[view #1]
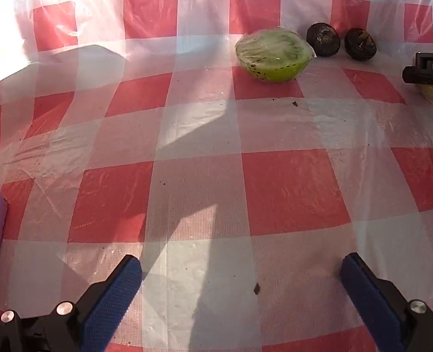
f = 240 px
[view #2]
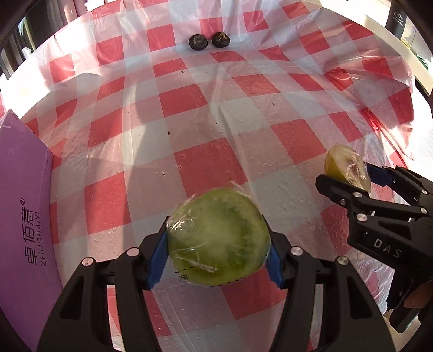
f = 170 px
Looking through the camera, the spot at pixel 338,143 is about 0.175 m away.
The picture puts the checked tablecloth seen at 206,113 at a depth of 0.187 m.
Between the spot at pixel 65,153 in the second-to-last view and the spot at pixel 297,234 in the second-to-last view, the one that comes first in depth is the spot at pixel 297,234 in the second-to-last view.
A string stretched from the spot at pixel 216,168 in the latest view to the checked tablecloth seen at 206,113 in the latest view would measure 0.074 m.
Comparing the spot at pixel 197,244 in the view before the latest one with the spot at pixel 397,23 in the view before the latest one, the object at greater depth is the spot at pixel 397,23 in the view before the latest one.
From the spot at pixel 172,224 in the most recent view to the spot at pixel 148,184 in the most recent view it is 0.067 m.
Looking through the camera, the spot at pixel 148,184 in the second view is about 0.149 m away.
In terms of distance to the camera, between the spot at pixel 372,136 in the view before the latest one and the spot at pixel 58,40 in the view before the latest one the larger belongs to the spot at pixel 58,40 in the view before the latest one.
